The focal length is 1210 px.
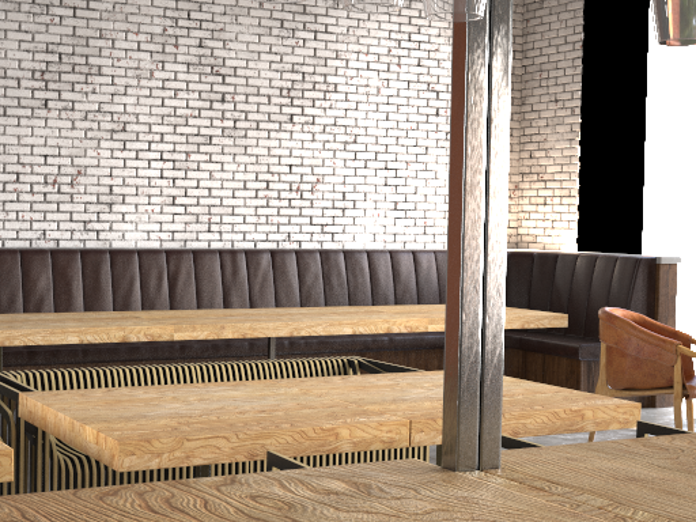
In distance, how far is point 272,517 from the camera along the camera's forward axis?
1483 mm

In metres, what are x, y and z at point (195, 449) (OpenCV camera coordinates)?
(-0.45, 0.55, 3.52)

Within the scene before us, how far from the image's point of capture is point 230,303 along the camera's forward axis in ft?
29.4

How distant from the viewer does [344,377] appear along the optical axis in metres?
4.91

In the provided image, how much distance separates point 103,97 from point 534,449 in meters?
7.43

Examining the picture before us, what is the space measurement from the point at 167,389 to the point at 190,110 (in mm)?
5199

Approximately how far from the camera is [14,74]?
8.57 metres

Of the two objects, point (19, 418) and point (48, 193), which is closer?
point (19, 418)

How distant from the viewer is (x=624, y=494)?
1684mm

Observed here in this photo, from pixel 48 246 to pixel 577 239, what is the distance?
204 inches

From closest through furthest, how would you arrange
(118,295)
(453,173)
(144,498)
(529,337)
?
(144,498) → (453,173) → (118,295) → (529,337)

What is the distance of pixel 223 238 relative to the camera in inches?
375

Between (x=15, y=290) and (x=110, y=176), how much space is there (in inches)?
51.8

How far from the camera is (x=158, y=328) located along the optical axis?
6.88 m

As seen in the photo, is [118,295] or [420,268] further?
[420,268]

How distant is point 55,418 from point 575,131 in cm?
734

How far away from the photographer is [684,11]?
1796 mm

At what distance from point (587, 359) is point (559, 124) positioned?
2.49 metres

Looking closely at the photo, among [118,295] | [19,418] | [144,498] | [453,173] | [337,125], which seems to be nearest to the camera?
[144,498]

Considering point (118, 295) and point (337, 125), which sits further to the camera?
point (337, 125)

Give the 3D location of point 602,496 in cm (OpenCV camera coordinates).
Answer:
(34, 32, 166)

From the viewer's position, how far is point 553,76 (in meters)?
10.7

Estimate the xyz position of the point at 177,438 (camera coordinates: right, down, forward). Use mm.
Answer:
(-497, 517, 3484)
